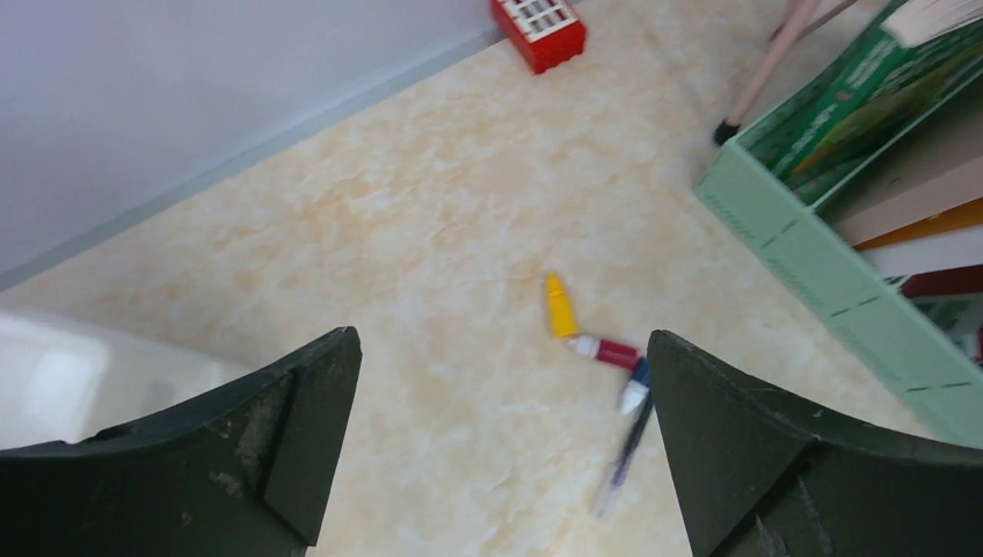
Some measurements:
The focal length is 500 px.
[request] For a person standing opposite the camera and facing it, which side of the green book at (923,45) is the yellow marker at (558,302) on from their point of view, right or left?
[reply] Right.
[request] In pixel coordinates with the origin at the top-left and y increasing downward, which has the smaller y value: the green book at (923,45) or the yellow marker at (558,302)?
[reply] The green book.
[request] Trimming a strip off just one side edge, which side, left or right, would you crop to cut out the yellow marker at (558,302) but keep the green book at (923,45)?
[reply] Left.
